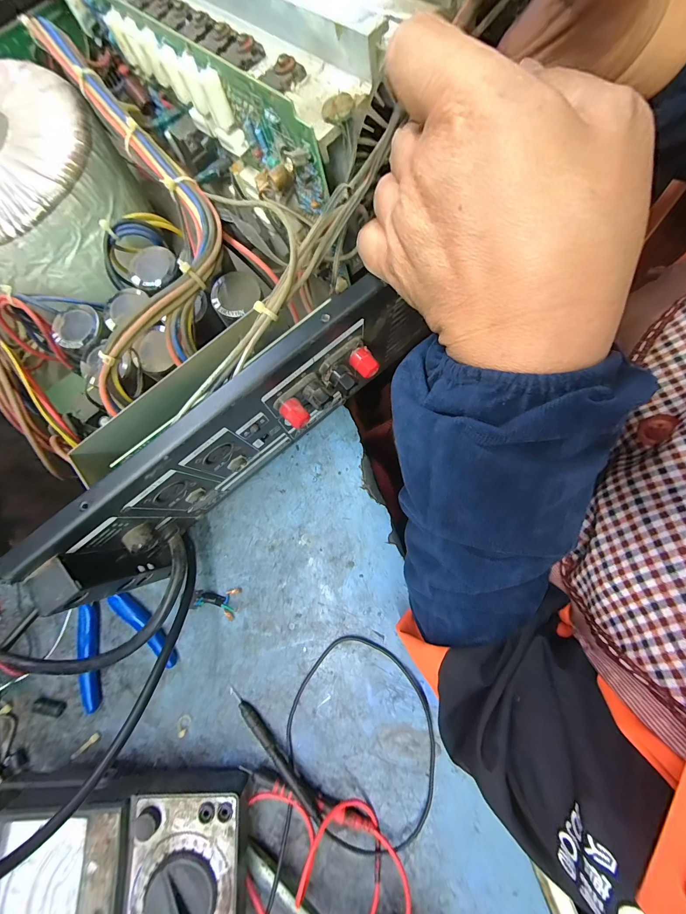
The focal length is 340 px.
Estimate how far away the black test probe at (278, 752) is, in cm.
27.3
